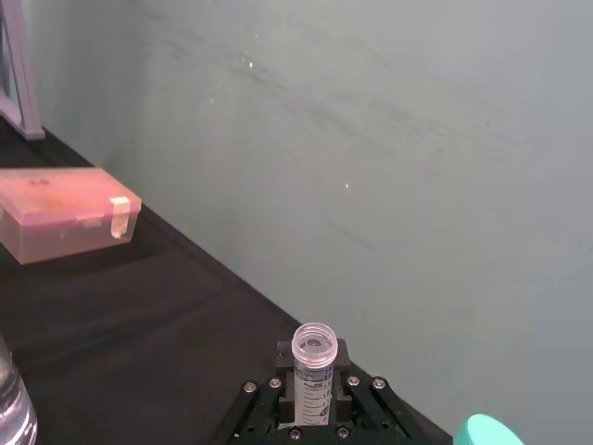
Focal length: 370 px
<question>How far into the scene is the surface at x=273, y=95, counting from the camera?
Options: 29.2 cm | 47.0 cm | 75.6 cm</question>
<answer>75.6 cm</answer>
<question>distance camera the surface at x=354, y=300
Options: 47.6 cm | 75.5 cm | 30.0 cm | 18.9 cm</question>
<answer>75.5 cm</answer>
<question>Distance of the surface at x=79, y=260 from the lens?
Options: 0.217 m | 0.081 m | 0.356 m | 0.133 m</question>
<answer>0.356 m</answer>
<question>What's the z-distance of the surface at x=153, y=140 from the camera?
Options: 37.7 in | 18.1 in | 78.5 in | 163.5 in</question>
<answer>37.7 in</answer>
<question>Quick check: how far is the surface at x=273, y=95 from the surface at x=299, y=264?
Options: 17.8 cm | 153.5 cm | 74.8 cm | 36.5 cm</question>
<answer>36.5 cm</answer>
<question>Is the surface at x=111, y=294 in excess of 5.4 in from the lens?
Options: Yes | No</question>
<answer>Yes</answer>
